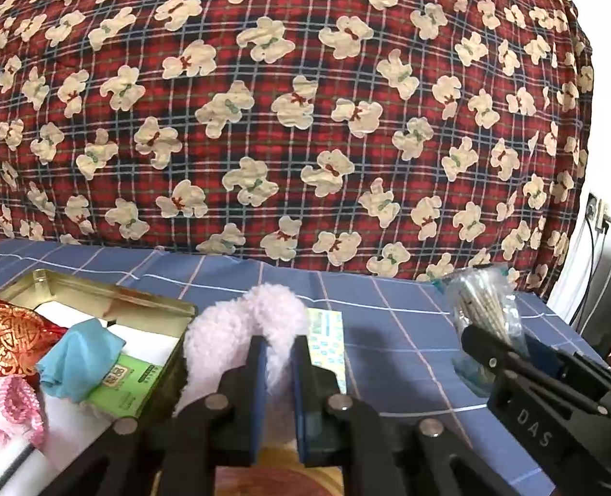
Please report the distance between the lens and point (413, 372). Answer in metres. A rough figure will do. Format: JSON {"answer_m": 0.26}
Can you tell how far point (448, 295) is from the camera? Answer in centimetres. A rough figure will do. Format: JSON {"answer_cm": 19}
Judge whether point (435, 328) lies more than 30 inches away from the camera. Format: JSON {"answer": false}
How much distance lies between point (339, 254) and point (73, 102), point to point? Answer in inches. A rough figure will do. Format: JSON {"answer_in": 19}
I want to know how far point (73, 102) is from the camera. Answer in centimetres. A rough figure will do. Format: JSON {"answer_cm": 30}
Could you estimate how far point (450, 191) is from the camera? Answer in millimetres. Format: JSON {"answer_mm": 453}
